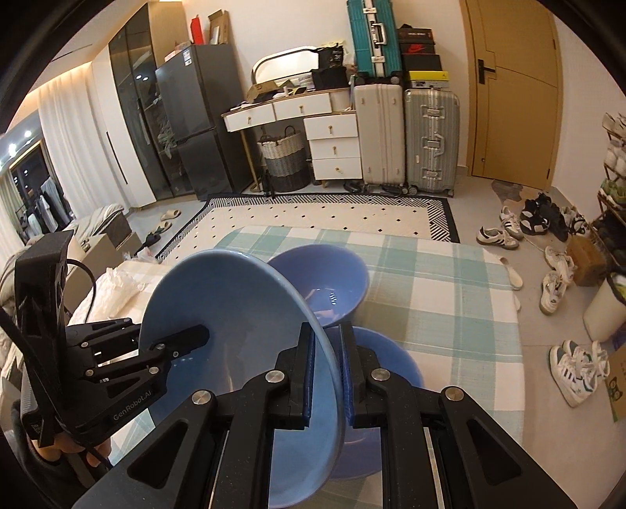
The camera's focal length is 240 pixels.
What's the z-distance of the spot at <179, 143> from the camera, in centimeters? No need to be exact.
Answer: 188 cm
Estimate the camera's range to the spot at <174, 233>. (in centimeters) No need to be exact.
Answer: 192 cm
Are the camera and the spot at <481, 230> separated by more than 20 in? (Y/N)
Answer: Y
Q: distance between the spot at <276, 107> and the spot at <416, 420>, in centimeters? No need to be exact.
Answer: 198 cm
